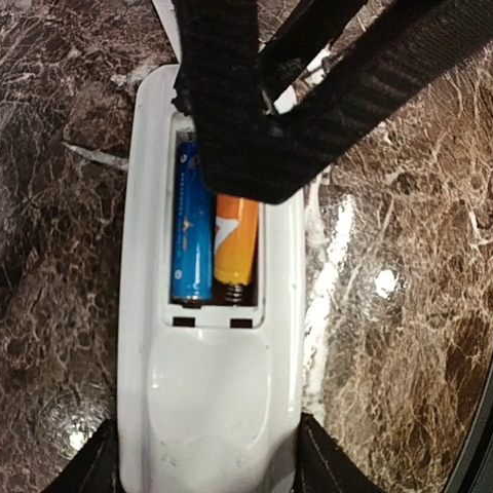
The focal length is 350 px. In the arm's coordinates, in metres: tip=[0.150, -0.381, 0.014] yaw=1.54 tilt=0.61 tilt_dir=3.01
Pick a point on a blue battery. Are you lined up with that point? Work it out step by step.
Blue battery: at (190, 226)
Spot straight below the gripper: (208, 434)
Gap right in the image ≈ -0.005 m
Gap up in the image ≈ 0.058 m
Image right, in the arm's axes = (cos(yaw), sin(yaw)) = (cos(1.54), sin(1.54)) = (0.031, 1.000)
Image up, in the arm's axes = (-sin(yaw), cos(yaw)) = (-1.000, 0.031)
Move = gap right × image right + gap up × image up = -0.005 × (0.031, 1.000) + 0.058 × (-1.000, 0.031) = (-0.058, -0.003) m
Goal = tip + move = (0.150, -0.381) + (-0.058, -0.003) = (0.092, -0.384) m
Distance to move = √((-0.058)² + (-0.003)²) = 0.058 m
Lined up (within 0.02 m)? 0.058 ≥ 0.02, so no
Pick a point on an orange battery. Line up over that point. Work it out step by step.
Orange battery: at (235, 247)
Spot straight below the gripper: (208, 434)
Gap right in the image ≈ 0.005 m
Gap up in the image ≈ 0.052 m
Image right, in the arm's axes = (cos(yaw), sin(yaw)) = (cos(1.54), sin(1.54)) = (0.031, 1.000)
Image up, in the arm's axes = (-sin(yaw), cos(yaw)) = (-1.000, 0.031)
Move = gap right × image right + gap up × image up = 0.005 × (0.031, 1.000) + 0.052 × (-1.000, 0.031) = (-0.052, 0.007) m
Goal = tip + move = (0.150, -0.381) + (-0.052, 0.007) = (0.098, -0.374) m
Distance to move = √((-0.052)² + 0.007²) = 0.052 m
Lined up before the move (within 0.02 m)? 0.052 ≥ 0.02, so no
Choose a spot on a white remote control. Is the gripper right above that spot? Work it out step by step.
White remote control: at (209, 390)
Spot straight below the gripper: (208, 434)
Gap right in the image ≈ -0.002 m
Gap up in the image ≈ 0.018 m
Image right, in the arm's axes = (cos(yaw), sin(yaw)) = (cos(1.54), sin(1.54)) = (0.031, 1.000)
Image up, in the arm's axes = (-sin(yaw), cos(yaw)) = (-1.000, 0.031)
Move = gap right × image right + gap up × image up = -0.002 × (0.031, 1.000) + 0.018 × (-1.000, 0.031) = (-0.018, -0.001) m
Goal = tip + move = (0.150, -0.381) + (-0.018, -0.001) = (0.132, -0.382) m
Distance to move = √((-0.018)² + (-0.001)²) = 0.018 m
Lined up (within 0.02 m)? 0.018 < 0.02, so yes
